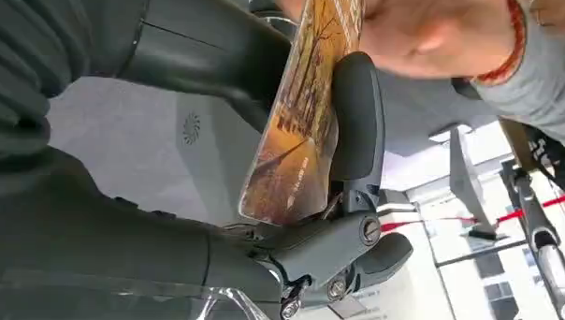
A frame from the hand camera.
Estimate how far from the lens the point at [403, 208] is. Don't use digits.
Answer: four hundred forty-one centimetres
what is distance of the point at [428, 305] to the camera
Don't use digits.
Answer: four hundred twenty-eight centimetres
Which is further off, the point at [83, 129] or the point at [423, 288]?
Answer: the point at [423, 288]
